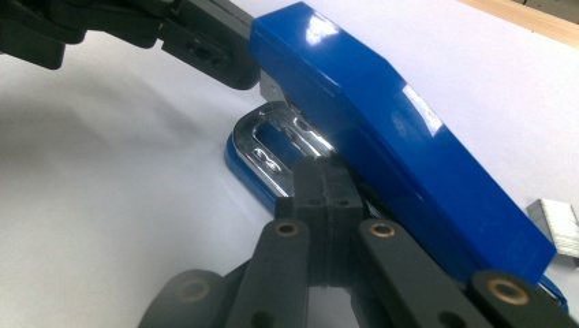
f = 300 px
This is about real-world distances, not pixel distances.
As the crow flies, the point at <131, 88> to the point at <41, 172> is 6.1 centimeters.
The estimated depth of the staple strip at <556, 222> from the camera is 11.6 centimeters.
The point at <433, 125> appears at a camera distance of 8.4 centimeters.
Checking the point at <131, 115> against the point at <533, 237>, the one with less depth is the point at <533, 237>.
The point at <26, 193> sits 12.2 centimeters from the camera.
